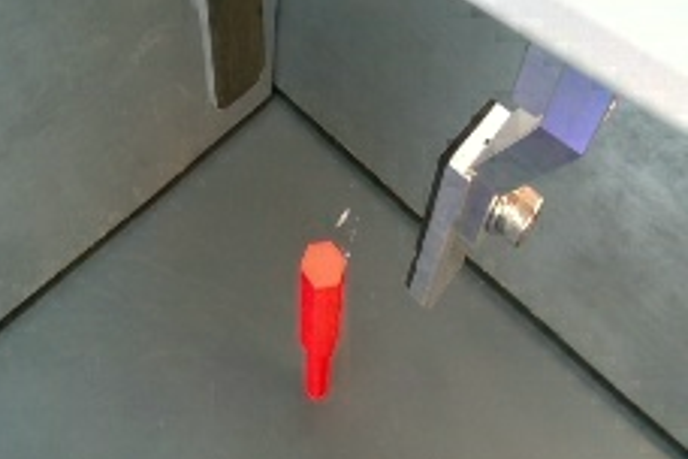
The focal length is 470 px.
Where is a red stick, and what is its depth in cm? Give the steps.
Pixel: (318, 315)
Opposite edges: (300, 320), (342, 320)
Apparent size = 342 - 300 = 42 px
Real size: about 2.2 cm
Distance = focal length * real size / apparent size = 470 * 2.2 / 42 = 24.6 cm
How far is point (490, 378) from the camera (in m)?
0.313
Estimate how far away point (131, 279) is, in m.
0.351
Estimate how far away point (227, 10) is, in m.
0.122
